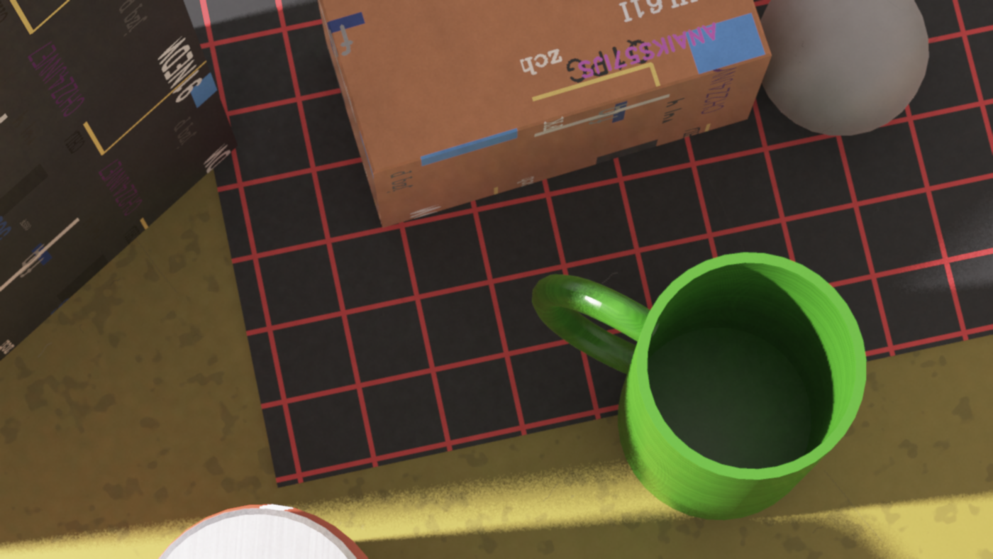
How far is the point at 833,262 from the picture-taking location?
899 millimetres

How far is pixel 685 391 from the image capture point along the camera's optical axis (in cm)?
88.6

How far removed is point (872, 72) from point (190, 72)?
0.219 metres

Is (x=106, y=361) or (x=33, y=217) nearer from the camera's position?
(x=33, y=217)

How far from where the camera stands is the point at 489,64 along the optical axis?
32.63 inches

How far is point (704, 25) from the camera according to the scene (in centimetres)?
83.2

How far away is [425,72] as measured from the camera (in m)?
0.828

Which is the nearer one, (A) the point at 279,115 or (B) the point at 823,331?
(B) the point at 823,331

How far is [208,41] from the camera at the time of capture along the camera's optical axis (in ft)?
2.995

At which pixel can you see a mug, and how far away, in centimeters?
(721, 377), 88.7 centimeters

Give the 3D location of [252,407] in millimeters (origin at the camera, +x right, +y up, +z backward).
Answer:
(-81, -42, -890)

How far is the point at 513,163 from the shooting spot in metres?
0.867

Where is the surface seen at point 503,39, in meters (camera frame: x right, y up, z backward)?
(0.002, 0.074, -0.830)

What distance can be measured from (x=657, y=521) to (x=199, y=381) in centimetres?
15.8

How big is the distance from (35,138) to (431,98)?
0.460 feet

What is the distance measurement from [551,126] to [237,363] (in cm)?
14.1

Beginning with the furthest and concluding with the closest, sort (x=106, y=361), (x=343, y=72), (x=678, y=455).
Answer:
(x=106, y=361)
(x=343, y=72)
(x=678, y=455)

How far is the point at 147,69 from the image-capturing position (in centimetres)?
76.5
